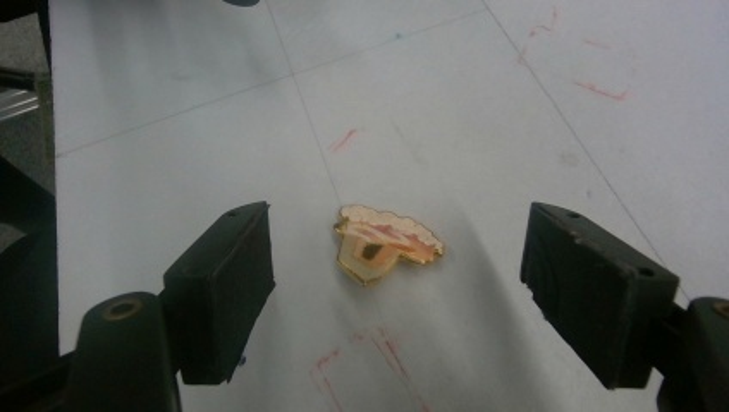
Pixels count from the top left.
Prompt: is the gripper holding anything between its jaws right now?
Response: No, nothing is gripped.

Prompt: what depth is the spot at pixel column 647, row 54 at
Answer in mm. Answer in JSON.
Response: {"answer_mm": 152}

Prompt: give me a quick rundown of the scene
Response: Two gripper fingers reach in from the sides over a pale work surface with thin ruled lines and some reddish marks. A small pin-like item with a shiny edge lies on the surface between them. Part of a darker area shows past the left edge of the surface.

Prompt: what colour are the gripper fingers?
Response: The gripper fingers are black.

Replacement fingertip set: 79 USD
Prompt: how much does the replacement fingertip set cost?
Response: The replacement fingertip set costs 79 USD.

